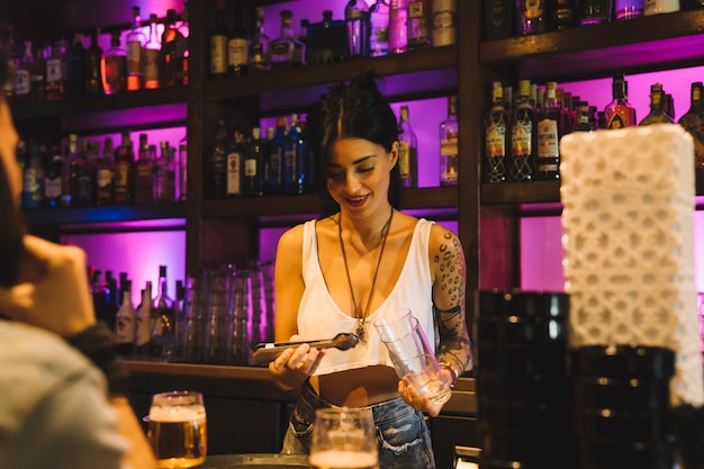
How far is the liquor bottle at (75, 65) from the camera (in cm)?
338.5
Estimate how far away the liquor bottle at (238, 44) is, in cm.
301.2
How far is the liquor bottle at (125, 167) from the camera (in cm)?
329.5
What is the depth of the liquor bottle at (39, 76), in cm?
351.0
